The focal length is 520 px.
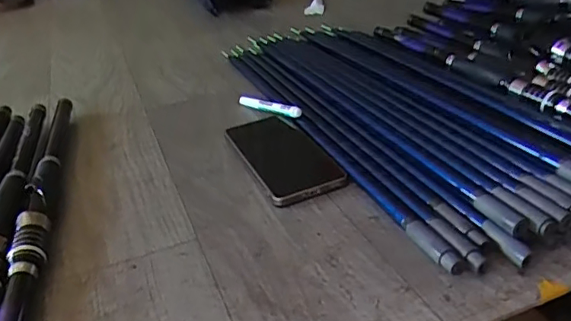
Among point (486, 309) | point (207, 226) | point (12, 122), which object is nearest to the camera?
point (486, 309)

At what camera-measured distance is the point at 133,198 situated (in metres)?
0.51

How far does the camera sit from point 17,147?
0.57 meters

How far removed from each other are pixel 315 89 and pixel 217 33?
1.341 feet

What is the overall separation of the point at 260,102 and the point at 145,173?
176mm

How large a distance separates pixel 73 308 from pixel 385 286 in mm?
230

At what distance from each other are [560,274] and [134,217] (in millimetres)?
351

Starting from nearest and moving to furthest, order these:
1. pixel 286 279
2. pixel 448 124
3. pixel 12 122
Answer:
pixel 286 279 < pixel 448 124 < pixel 12 122

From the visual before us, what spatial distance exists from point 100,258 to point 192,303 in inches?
4.21

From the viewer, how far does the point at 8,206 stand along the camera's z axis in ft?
1.54

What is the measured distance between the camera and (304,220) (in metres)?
0.45

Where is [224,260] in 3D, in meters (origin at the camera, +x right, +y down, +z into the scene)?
(-0.048, 0.080, 0.417)

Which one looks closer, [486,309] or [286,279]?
[486,309]

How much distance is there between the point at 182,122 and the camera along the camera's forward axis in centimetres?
64.4

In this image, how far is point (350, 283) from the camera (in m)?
0.38

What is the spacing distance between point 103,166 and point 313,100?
259 millimetres

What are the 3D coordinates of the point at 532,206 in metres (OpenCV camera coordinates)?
(0.184, 0.034, 0.389)

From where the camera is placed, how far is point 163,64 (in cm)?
84.4

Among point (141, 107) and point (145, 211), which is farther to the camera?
point (141, 107)

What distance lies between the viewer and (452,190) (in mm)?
449

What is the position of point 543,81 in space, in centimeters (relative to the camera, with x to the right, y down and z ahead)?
(30.5, -9.4, 62.0)

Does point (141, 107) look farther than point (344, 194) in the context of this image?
Yes

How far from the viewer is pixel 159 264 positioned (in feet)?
1.39
